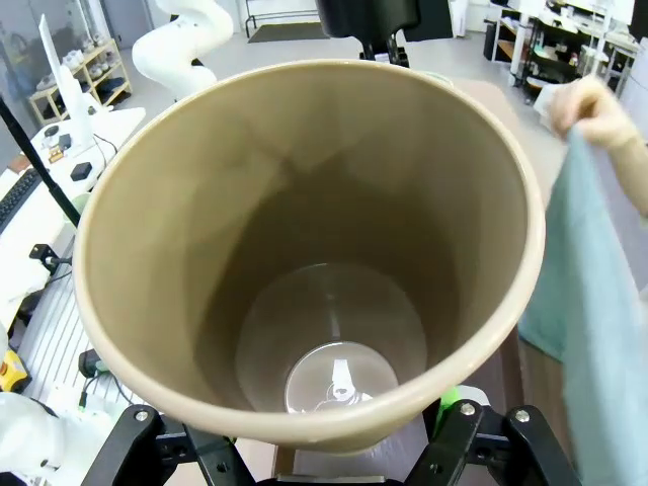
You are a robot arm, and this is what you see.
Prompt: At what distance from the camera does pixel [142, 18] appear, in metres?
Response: 3.732 metres

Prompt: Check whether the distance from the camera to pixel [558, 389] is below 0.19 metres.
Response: no

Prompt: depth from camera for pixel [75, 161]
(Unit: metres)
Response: 0.923 metres

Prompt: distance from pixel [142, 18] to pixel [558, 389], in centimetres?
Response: 544.1 centimetres

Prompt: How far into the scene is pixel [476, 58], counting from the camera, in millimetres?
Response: 3007 millimetres

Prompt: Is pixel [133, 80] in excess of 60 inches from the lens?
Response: yes

